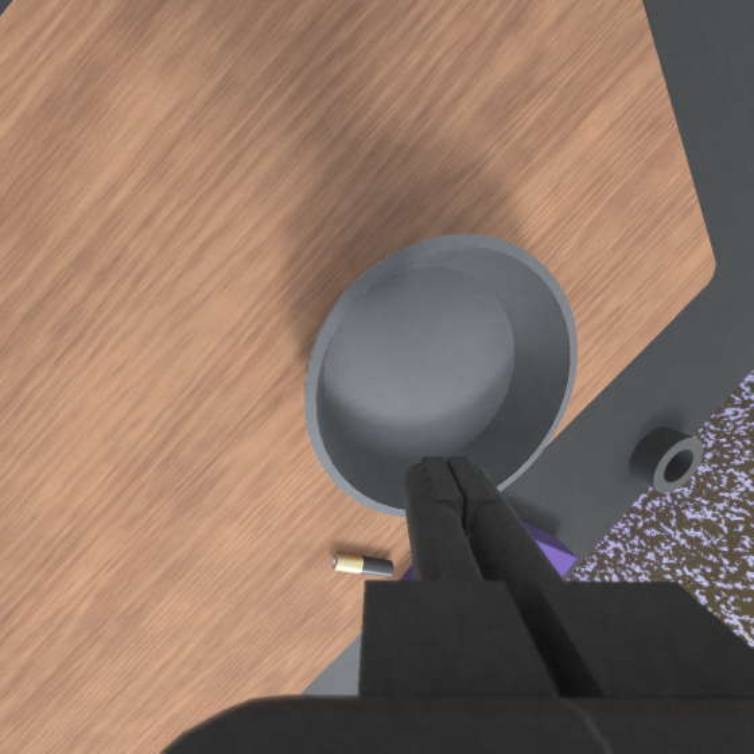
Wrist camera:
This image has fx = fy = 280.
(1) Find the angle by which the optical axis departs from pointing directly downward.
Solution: around 23°
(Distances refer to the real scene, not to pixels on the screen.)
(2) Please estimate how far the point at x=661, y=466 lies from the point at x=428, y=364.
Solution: around 23 centimeters
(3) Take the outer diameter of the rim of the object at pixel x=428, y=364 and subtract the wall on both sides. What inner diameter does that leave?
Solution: around 13 centimeters
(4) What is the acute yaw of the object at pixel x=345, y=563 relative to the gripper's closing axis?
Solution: around 27°
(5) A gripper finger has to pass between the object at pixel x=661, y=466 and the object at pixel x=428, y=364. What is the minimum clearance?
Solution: around 15 centimeters
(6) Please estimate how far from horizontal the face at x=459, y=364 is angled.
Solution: around 0°
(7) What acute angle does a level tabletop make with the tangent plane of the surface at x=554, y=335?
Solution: around 86°
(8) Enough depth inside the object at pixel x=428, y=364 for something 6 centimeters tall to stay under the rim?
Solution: no
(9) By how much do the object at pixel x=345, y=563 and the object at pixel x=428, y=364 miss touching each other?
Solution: around 7 centimeters
